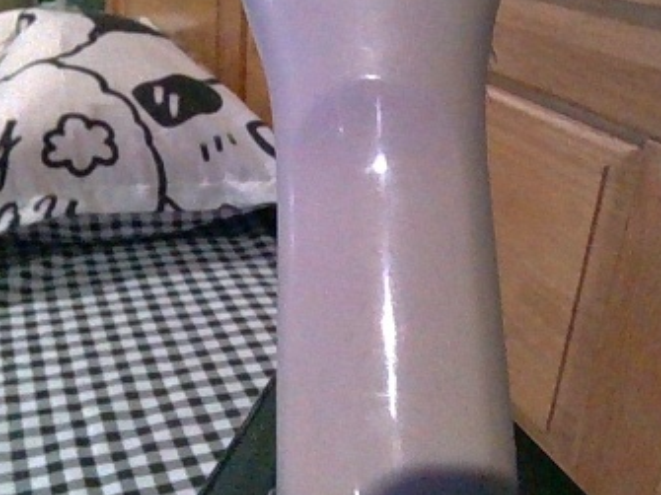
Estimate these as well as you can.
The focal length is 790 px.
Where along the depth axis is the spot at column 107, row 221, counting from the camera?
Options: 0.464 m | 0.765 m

0.765 m

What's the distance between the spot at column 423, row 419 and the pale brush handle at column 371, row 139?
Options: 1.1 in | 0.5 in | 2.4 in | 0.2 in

1.1 in

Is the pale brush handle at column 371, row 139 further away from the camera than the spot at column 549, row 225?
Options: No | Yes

No

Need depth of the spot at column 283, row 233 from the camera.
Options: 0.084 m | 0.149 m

0.084 m

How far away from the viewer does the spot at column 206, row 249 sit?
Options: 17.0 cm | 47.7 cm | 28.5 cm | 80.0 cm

80.0 cm

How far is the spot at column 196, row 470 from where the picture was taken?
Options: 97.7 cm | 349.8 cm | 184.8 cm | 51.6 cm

51.6 cm

